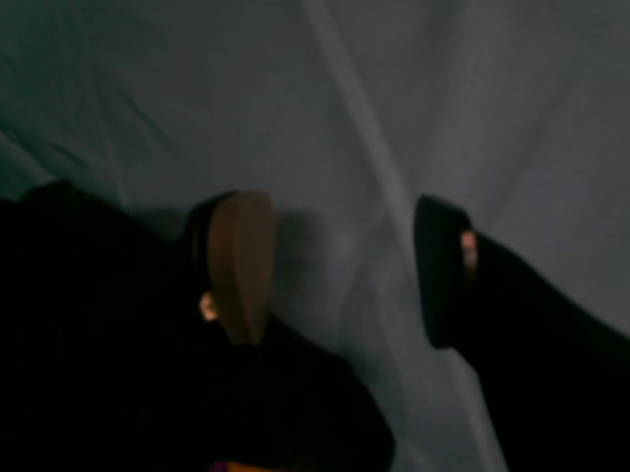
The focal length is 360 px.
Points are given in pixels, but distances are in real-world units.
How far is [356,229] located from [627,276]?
11.1 cm

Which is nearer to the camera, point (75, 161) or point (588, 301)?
point (588, 301)

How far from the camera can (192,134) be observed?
20.4 cm

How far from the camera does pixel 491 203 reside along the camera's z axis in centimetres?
15.0

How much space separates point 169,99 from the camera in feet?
0.693

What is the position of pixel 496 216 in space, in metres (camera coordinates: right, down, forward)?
(0.078, -0.009, 0.149)

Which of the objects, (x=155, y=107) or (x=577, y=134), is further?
(x=155, y=107)

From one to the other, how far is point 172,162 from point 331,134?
9.3 centimetres

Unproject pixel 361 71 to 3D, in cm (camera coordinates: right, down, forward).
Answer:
(2.3, -8.0, 17.3)

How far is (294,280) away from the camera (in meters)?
0.178

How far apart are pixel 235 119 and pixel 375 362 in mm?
143

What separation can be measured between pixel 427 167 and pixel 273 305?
0.099 metres

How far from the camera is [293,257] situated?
0.179m

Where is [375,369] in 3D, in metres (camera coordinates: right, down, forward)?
(0.028, 0.061, 0.162)

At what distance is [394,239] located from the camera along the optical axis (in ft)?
0.534

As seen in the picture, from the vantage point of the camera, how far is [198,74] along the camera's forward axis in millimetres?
206

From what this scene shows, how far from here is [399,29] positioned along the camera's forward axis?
0.553ft

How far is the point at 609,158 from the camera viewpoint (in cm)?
13.7

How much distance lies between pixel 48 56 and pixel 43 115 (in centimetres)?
4.0

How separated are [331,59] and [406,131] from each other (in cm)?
5.4
